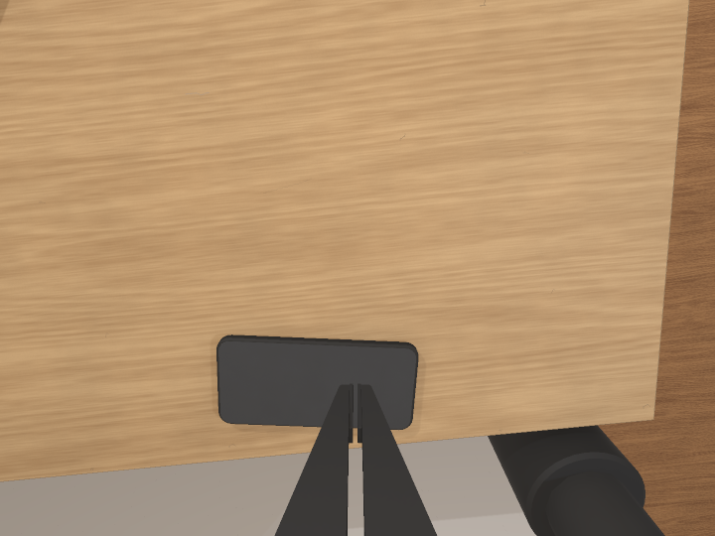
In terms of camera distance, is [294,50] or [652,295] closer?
[294,50]

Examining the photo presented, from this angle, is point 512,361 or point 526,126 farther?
point 512,361

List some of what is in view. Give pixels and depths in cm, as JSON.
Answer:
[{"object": "phone", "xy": [311, 378], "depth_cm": 31.8}]

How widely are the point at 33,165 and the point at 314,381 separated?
0.752 ft

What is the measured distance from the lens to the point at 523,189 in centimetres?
29.3

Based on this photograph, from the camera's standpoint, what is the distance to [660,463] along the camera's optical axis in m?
1.160

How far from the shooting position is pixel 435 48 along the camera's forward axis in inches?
10.62

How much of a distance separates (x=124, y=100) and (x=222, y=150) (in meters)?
0.065

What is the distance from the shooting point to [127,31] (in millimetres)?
265

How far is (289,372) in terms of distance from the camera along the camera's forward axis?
0.316m

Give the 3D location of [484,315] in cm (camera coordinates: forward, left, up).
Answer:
(31.6, -8.9, -3.3)

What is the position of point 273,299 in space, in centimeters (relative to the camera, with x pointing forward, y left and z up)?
(31.0, 5.8, -2.2)

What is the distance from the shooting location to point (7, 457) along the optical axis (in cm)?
34.0

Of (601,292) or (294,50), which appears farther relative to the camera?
(601,292)

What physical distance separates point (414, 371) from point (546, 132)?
0.180m

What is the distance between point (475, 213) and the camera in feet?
0.973

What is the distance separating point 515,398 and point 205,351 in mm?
229

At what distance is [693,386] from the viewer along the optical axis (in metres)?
1.103
